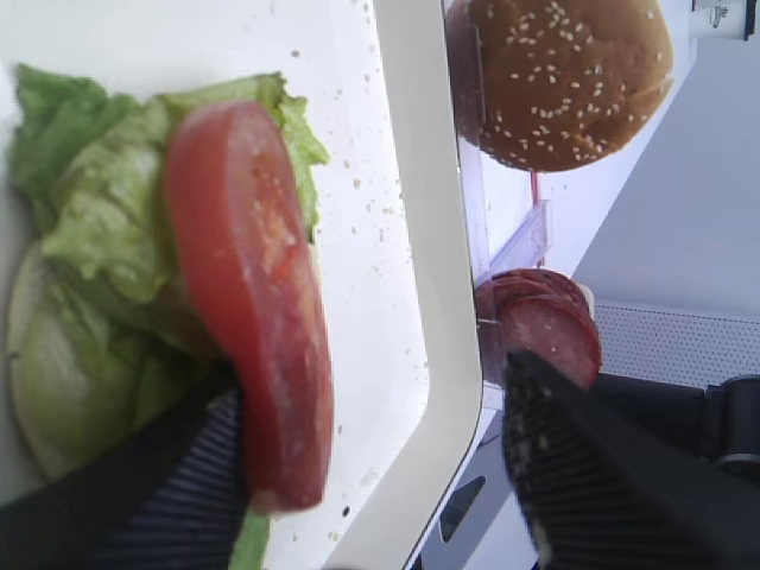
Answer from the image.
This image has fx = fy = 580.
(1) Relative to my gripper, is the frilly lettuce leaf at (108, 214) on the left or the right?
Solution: Left
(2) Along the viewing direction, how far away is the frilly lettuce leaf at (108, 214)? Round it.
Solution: Roughly 10 cm
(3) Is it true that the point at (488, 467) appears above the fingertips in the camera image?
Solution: No
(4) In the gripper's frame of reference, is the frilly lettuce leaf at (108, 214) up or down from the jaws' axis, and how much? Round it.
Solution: Up: 4 cm
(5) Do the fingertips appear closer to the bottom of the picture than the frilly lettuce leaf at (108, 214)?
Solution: Yes
